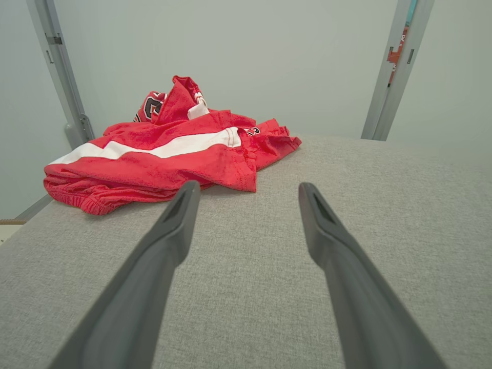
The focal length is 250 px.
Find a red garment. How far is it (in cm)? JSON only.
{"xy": [155, 167], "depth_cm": 27.9}
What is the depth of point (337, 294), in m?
0.068
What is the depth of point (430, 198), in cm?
29.6
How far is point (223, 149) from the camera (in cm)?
31.7
